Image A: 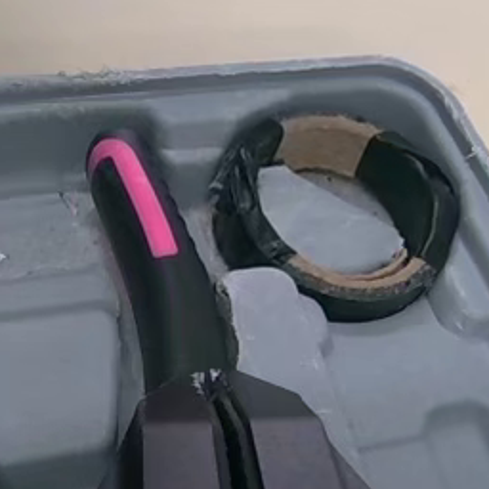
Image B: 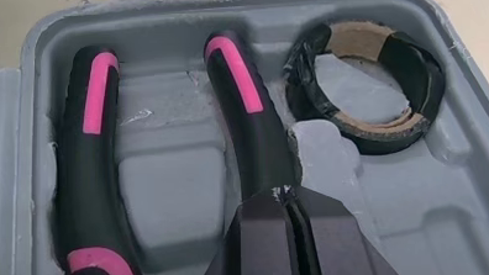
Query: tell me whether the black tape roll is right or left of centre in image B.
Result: right
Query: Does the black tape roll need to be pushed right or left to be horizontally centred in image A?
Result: left
